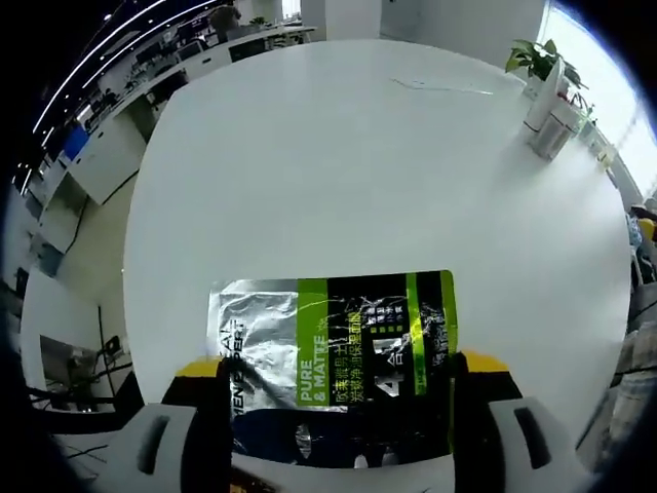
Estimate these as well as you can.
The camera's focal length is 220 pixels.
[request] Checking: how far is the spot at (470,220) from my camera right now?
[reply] 0.150 m
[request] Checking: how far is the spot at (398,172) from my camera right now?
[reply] 0.169 m
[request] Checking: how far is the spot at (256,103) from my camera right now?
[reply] 0.236 m
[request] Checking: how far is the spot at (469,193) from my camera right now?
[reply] 0.161 m
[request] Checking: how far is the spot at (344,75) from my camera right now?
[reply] 0.272 m
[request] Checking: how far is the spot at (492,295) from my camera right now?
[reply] 0.125 m
